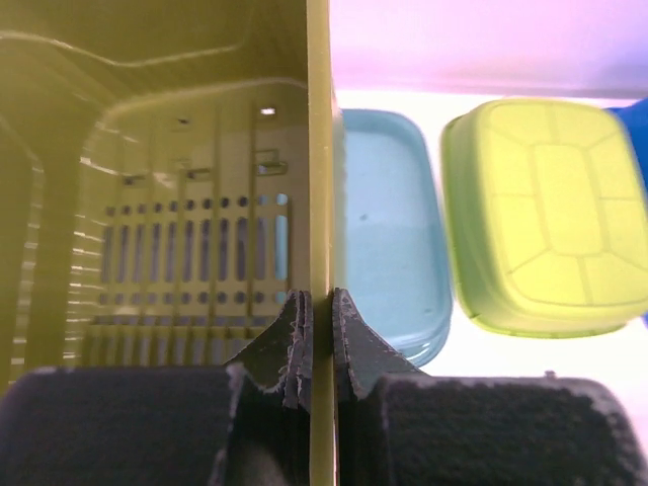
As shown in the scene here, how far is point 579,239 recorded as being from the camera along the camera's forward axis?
1.670 ft

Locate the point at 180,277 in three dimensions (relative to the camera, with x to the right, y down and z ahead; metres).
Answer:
(-0.094, 0.020, 0.258)

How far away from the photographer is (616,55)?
630 mm

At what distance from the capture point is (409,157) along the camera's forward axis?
517 millimetres

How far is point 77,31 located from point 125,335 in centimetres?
19.0

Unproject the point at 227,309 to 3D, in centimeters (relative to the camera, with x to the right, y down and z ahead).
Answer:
(-6.1, 3.9, 24.7)

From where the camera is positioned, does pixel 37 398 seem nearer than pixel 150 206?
Yes

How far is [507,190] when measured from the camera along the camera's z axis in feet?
1.699

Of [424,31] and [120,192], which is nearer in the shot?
[120,192]

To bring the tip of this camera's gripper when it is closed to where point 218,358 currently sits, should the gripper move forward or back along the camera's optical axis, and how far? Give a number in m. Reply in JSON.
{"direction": "forward", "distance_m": 0.094}

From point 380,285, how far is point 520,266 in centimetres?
18.1

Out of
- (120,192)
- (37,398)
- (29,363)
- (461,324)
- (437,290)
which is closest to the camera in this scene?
(37,398)

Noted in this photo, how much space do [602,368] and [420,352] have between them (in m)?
0.288

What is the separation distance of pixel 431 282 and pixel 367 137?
0.204 m

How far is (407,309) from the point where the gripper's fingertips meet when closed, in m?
0.329

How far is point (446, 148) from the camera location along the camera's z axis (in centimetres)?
59.7

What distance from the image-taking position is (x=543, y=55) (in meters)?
0.620

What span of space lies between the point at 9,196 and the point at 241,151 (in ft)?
0.468

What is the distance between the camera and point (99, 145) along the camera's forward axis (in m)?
0.279

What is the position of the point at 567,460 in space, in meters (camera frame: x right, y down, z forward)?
(0.018, 0.016, 0.029)

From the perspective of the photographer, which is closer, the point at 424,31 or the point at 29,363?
the point at 29,363

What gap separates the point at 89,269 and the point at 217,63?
0.161 m

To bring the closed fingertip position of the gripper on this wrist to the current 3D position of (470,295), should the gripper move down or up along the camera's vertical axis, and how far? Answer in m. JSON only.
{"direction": "down", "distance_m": 0.047}

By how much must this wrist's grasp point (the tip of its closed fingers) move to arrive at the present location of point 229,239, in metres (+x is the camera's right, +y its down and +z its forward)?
(-0.061, -0.023, 0.105)

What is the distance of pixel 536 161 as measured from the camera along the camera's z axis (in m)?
0.536

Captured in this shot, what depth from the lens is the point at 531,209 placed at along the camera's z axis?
1.686ft

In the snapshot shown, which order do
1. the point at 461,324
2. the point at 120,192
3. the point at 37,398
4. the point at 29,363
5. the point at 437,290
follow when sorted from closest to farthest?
the point at 37,398 → the point at 29,363 → the point at 120,192 → the point at 437,290 → the point at 461,324
